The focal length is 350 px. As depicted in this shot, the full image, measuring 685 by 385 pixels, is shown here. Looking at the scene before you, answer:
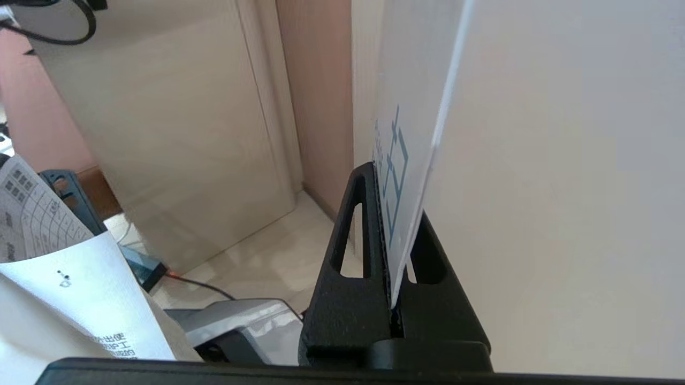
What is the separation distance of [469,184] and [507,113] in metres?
0.13

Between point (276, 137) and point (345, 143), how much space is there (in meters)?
0.24

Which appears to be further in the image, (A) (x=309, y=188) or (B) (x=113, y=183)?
(A) (x=309, y=188)

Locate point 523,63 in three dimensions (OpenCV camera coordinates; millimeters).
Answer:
(184, -135, 352)

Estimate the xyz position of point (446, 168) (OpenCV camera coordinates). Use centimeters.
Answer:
(15.4, -4.0, 52.1)

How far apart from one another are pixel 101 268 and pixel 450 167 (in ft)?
1.47

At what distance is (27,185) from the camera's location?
268mm

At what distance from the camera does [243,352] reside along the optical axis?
64.7 cm

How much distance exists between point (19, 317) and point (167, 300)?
3.160 ft

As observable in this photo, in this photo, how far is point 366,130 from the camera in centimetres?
66.3

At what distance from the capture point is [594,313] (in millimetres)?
436

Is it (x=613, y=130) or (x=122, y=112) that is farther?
(x=122, y=112)

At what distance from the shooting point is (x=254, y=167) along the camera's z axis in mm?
977

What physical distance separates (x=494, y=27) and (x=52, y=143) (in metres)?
0.91

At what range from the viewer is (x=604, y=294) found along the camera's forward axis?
411mm

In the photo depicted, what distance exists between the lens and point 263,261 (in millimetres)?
1075

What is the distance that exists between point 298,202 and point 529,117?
0.90 meters

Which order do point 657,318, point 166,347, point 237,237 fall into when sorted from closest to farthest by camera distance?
point 166,347, point 657,318, point 237,237

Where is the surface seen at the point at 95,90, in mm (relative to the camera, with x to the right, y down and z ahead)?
(-459, -191, 628)

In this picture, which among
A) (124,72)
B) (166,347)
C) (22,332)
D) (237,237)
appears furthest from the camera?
(237,237)

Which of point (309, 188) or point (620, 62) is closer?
point (620, 62)

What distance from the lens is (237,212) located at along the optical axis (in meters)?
1.03

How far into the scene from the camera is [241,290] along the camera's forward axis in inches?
40.67
